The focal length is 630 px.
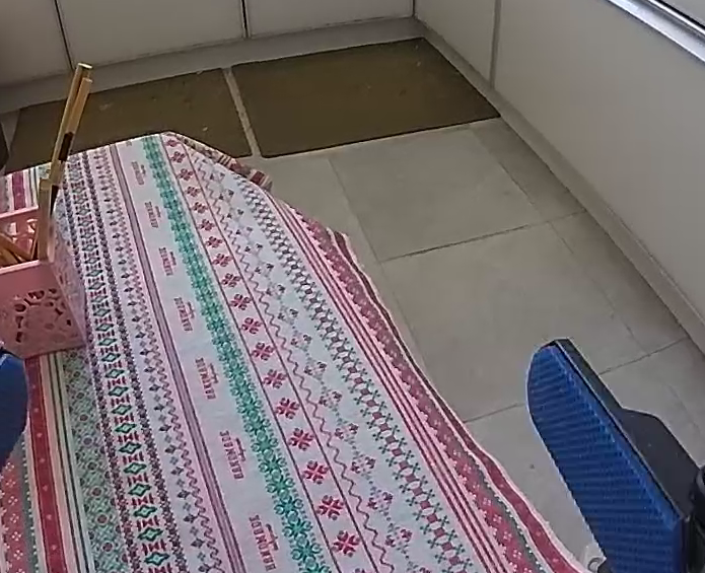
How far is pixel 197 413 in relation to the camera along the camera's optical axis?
0.450 metres

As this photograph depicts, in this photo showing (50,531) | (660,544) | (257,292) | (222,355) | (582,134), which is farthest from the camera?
(582,134)

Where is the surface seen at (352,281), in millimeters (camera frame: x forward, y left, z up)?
(557, 0, 4)

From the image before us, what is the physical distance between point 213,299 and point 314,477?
7.48 inches

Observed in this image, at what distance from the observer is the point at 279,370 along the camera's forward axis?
479mm

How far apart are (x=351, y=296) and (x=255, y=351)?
9.7 cm

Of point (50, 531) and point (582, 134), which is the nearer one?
point (50, 531)

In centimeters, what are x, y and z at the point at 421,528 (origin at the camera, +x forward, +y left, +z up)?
(38.7, -4.7, -15.9)

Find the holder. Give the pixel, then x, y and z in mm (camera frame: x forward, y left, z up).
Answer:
(30, 304), at (442, 247, -21)

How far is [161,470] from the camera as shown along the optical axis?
1.359ft

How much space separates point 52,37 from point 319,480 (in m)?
1.169

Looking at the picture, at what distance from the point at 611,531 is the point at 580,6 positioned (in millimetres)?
874

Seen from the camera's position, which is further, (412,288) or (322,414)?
(412,288)

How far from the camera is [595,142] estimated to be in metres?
0.868

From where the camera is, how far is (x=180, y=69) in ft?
4.345

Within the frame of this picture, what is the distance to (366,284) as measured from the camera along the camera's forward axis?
0.574 m

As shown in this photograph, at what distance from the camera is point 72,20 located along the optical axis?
1145 mm

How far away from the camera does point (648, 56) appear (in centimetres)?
69.2
